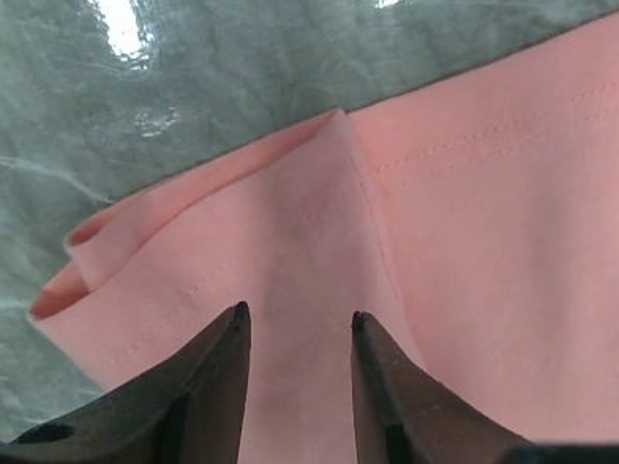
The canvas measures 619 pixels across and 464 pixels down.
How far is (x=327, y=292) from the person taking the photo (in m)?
0.182

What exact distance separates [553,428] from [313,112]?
0.138m

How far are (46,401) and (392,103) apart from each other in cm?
14.3

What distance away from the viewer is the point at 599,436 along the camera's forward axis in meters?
0.213

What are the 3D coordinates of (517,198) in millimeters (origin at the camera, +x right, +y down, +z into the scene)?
(59, -10, 176)

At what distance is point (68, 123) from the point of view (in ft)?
0.536

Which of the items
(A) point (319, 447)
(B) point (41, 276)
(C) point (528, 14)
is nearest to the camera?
(C) point (528, 14)

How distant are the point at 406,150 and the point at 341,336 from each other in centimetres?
6.0

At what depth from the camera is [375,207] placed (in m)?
0.173

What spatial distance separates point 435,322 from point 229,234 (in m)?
0.070

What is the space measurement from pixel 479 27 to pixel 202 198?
85mm

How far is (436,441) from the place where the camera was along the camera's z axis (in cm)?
7.3

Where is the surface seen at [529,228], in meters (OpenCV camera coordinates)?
(0.065, -0.001, 0.179)

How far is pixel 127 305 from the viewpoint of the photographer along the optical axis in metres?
0.176

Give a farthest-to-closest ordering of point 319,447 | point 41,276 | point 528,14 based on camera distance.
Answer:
point 319,447 → point 41,276 → point 528,14

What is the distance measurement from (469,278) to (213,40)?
0.327ft

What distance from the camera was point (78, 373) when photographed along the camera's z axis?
0.194m

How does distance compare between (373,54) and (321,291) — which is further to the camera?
(321,291)

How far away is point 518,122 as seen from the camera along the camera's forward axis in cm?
16.6

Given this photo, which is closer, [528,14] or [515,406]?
[528,14]

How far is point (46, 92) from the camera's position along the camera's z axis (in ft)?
0.525

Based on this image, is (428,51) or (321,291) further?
(321,291)

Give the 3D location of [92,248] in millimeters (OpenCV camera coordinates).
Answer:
(-59, 5, 169)
